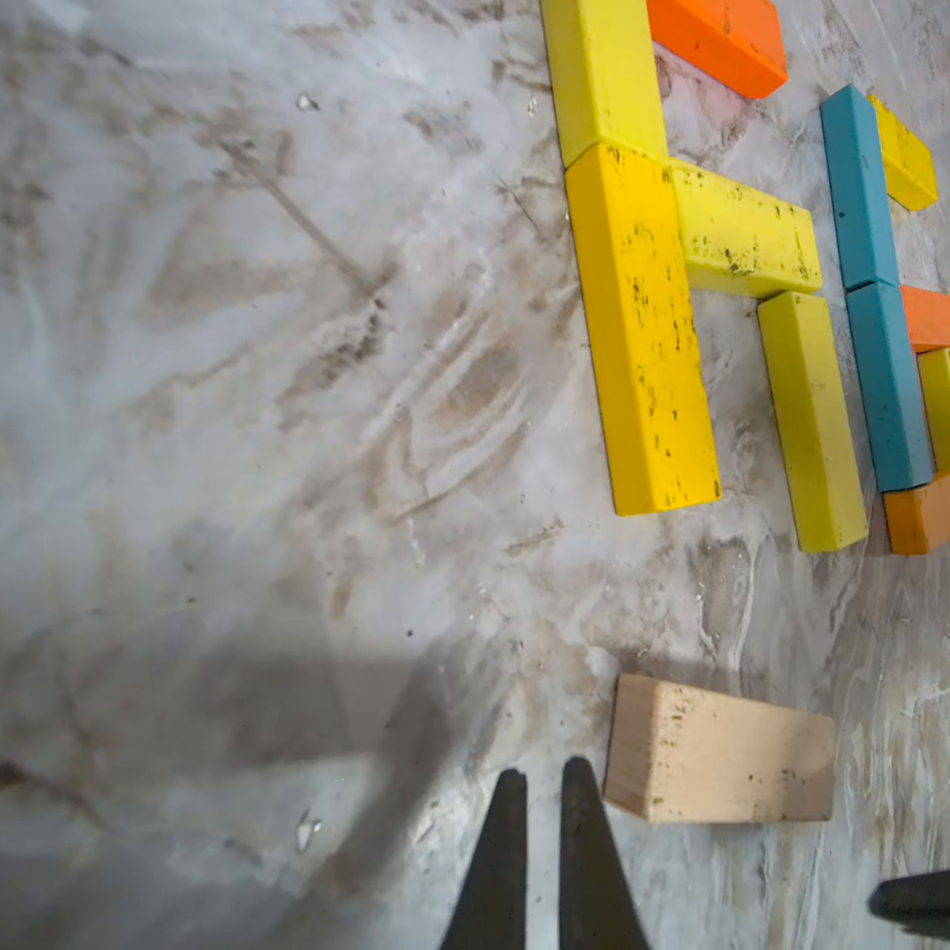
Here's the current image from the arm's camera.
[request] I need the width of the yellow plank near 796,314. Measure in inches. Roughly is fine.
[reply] Probably around 1 in.
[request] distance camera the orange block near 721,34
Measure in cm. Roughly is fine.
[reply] Somewhere near 18 cm.
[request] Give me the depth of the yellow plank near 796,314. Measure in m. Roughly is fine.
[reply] Roughly 0.19 m from the viewpoint.
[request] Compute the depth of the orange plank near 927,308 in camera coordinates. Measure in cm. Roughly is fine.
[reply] The orange plank near 927,308 sits about 29 cm away.
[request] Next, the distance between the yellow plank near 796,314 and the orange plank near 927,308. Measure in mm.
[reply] Around 157 mm, point to point.
